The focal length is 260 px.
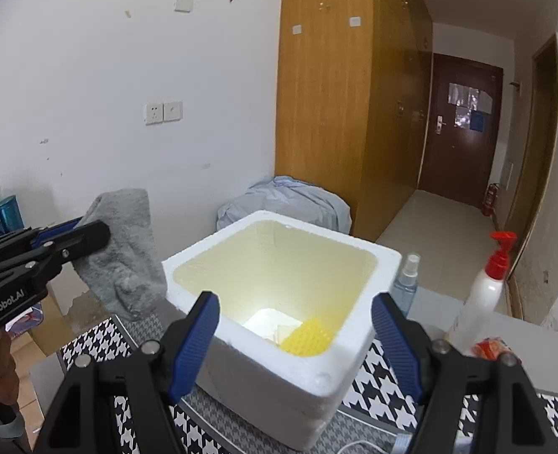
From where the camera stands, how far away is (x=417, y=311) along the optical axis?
0.364 metres

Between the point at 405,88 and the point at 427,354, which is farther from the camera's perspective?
the point at 405,88

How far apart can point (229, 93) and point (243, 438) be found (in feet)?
4.391

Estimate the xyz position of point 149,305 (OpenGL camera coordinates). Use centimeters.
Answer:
(-8.5, -5.0, -14.7)

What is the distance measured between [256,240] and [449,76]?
12.331 ft

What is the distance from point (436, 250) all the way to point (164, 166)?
209.3 cm

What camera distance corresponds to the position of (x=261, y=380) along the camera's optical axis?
138mm

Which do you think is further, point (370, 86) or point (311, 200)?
point (311, 200)

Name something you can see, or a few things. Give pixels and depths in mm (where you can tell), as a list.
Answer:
- pale blue sheet (290, 202): 1351 mm
- wooden wardrobe (337, 89): 1195 mm
- white pump bottle (483, 290): 210 mm
- small clear spray bottle (406, 282)
- sock (127, 253): 160 mm
- houndstooth cloth (362, 387): 257 mm

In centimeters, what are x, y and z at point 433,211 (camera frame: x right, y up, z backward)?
(181.8, 18.6, -264.9)

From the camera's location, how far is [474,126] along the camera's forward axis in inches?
98.46

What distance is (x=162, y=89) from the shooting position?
0.890 m

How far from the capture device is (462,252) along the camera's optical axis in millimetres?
1849

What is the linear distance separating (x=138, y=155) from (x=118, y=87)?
302mm

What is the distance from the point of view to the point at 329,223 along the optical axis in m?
1.292

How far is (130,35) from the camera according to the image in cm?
66.4

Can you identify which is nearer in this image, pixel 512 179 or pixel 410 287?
pixel 410 287

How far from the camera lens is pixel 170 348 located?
0.077 m
